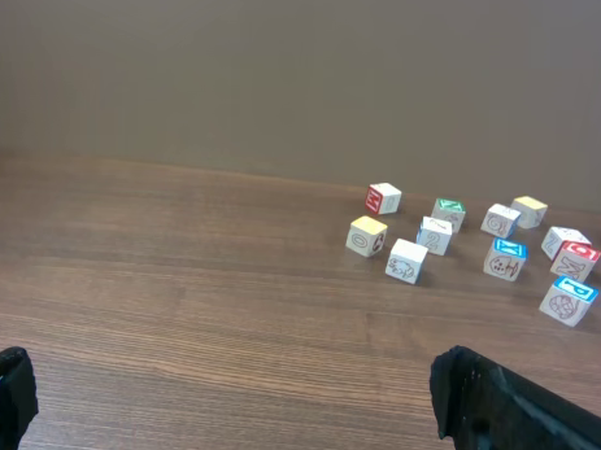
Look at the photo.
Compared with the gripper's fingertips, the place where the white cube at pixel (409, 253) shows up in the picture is higher.
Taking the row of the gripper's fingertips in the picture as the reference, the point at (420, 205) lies above it.
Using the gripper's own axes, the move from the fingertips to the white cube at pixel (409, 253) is 16.5 centimetres right, 13.8 centimetres down and 28.5 centimetres forward.
